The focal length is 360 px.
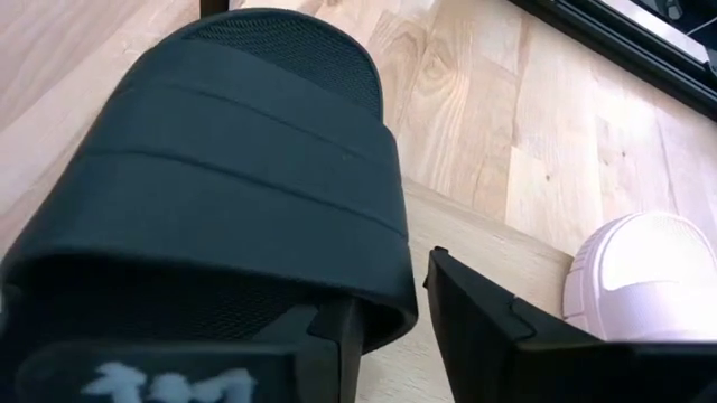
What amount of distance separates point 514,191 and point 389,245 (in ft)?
0.683

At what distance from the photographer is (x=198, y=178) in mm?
83

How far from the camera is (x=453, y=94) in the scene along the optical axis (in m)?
0.298

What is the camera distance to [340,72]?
0.125 metres

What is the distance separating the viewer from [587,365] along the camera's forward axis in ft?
0.136

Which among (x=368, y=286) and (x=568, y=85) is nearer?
(x=368, y=286)

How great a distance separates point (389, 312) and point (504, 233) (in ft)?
0.383

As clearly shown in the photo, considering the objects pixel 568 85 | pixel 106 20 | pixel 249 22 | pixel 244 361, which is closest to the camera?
pixel 244 361

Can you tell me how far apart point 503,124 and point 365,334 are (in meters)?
0.253

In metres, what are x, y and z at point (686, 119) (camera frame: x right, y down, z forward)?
(0.390, -0.101, 0.429)

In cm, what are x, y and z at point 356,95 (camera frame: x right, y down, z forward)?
(-0.1, -3.8, 12.7)

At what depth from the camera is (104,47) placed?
20.6 centimetres

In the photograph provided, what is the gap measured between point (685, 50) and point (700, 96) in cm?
8.0

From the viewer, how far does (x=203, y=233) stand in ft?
0.256

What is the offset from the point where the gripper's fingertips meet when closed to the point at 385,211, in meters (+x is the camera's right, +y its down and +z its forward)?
(-0.003, -0.016, -0.004)

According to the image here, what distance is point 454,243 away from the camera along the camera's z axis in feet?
0.591

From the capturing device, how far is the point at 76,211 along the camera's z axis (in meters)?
0.071

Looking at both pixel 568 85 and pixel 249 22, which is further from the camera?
pixel 568 85

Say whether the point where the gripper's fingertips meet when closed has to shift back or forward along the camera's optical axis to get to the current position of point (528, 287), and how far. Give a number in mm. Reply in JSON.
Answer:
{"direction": "forward", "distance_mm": 74}

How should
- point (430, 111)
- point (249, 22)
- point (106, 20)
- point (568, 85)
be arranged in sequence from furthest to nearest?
point (568, 85), point (430, 111), point (106, 20), point (249, 22)

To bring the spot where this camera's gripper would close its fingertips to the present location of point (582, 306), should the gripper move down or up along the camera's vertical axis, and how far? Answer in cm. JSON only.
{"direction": "down", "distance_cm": 3.0}

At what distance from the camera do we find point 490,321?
0.213 feet

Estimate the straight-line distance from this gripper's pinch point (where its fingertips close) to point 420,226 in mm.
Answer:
72

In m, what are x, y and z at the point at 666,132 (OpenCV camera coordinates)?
(0.339, -0.079, 0.397)

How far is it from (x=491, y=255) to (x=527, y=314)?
4.87 inches

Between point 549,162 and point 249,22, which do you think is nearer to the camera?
point 249,22
